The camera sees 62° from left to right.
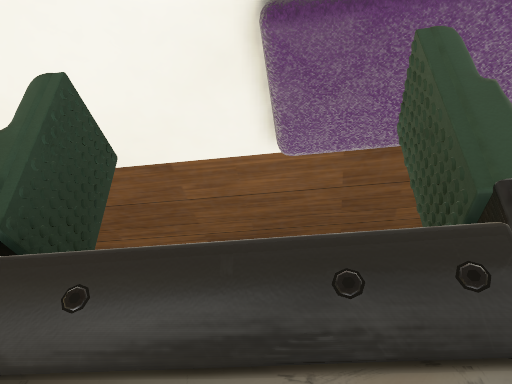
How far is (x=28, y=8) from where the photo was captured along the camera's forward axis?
555mm

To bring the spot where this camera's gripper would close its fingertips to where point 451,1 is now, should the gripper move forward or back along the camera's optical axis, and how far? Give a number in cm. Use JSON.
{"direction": "forward", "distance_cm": 36.9}

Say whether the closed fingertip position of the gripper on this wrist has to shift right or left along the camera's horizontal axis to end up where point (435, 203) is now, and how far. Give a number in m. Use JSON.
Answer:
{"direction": "right", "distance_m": 0.047}

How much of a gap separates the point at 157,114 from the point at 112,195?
1.590 m

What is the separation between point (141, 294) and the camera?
67 mm

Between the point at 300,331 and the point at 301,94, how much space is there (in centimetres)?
57.5

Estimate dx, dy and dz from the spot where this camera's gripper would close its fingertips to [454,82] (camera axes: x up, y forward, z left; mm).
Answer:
(-3, -35, -48)

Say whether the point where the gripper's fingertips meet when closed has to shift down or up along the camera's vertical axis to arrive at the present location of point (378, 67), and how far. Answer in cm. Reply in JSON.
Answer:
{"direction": "up", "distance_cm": 14.1}

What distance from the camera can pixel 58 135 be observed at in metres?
0.112

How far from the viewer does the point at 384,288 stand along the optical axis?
0.062m

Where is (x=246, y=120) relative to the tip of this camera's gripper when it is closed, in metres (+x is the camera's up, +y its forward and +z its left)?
(0.095, 0.591, 0.012)

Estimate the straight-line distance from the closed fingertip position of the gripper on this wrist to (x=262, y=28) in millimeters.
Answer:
446

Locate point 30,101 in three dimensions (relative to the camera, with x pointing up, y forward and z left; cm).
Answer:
(2.4, 11.1, 5.9)

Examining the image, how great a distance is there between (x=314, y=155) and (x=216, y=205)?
627 millimetres

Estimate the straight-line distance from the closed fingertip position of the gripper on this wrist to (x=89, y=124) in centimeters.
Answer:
4.8

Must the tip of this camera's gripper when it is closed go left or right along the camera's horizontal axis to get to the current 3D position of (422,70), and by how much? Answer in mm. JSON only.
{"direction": "right", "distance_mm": 45}

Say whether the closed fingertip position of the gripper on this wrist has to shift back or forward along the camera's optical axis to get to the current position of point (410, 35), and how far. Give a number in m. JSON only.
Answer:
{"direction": "forward", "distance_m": 0.403}

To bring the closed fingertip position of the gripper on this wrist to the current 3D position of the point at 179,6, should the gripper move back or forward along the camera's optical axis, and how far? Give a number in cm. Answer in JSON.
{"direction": "forward", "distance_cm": 42.5}

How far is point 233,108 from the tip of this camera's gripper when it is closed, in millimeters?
581

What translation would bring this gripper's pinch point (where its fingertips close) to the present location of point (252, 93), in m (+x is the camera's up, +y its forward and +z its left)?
(0.130, 0.543, 0.002)
